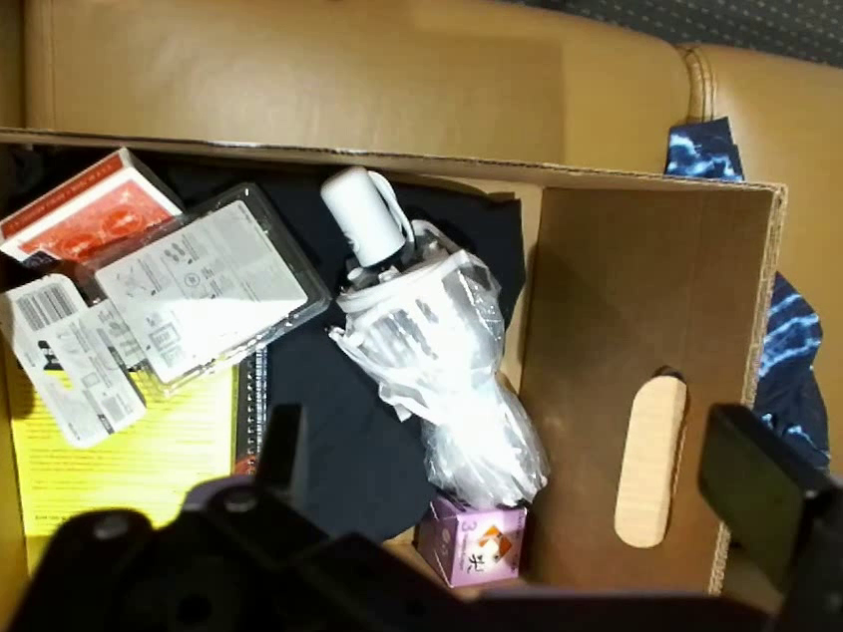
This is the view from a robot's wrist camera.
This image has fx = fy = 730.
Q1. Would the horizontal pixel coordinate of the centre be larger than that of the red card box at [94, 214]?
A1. yes

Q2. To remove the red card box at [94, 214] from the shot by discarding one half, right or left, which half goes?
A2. left

